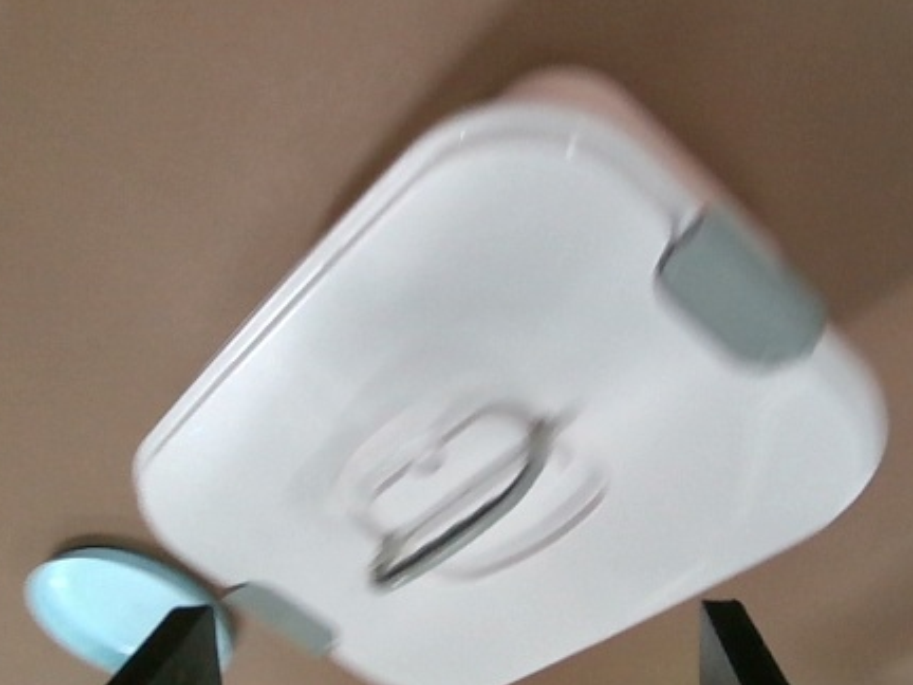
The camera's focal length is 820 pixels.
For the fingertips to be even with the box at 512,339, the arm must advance 16.0 centimetres.
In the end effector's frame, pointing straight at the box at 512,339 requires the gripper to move up.
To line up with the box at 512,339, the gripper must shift right.
